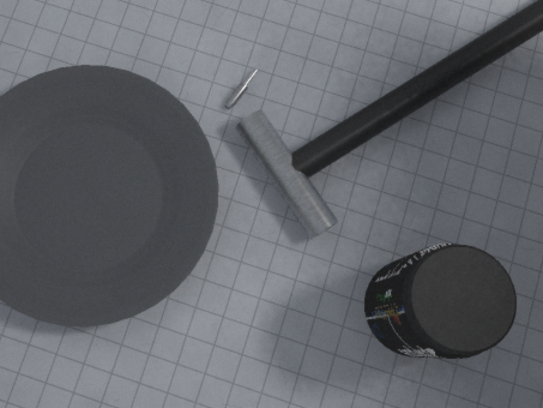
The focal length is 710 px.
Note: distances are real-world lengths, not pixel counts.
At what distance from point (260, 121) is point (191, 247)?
116 mm

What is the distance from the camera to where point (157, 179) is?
1.890ft

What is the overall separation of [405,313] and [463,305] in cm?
3.6

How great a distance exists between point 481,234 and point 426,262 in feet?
0.470

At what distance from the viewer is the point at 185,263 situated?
21.58 inches

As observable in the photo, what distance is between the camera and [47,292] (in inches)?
21.18

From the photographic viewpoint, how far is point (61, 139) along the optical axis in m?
0.573

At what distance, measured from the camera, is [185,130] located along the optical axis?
57.1cm

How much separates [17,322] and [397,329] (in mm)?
290

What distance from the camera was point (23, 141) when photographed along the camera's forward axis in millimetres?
565

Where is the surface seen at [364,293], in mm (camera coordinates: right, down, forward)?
(74, 72, 581)

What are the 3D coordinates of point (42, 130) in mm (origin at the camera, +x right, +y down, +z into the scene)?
(-190, -61, 570)

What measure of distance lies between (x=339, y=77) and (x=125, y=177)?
0.664 feet

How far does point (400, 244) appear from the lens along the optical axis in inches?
23.35

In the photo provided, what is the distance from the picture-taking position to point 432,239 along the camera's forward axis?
0.597m

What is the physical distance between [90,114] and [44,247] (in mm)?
117

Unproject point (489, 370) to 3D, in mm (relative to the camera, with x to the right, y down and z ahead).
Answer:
(170, 130, 581)

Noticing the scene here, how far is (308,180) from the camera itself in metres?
0.572
